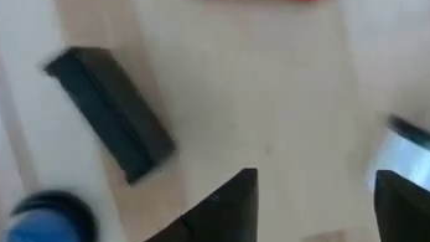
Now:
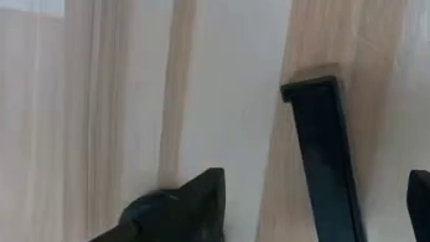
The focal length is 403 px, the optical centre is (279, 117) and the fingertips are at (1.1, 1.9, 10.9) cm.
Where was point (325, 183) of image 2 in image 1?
[99, 117]
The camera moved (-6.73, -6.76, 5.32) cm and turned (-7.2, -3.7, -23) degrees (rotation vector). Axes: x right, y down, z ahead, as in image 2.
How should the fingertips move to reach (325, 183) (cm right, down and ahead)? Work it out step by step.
Same point in image 1: (99, 117)
Lens distortion: small
With the camera's turn undone = (99, 117) rotated by (7.2, 3.7, 23) degrees = (150, 3)
Parallax in y = 3 - 183 = -180 px
Pixels from centre = 3 - 117 = -114 px
Depth = (focal length * move down - pixels from centre * move ahead) / parallax = (403 * (-6.76) - (-114) * 5.32) / (-180) = (-2724.28 - (-606.48)) / (-180) = -2117.8 / (-180) = 11.8 cm
Right of the camera = (x - centre x) * depth / focal length = (325 - 279) * 11.8 / 403 = 1.3 cm
Down from the camera = (y - centre y) * depth / focal length = (183 - 117) * 11.8 / 403 = 1.9 cm
From the fingertips = (right, down, depth) - fingertips = (1.3, 1.9, 11.8) - (1.1, 1.9, 10.9) = (0.2, 0.0, 0.9) cm
Between the fingers? maybe
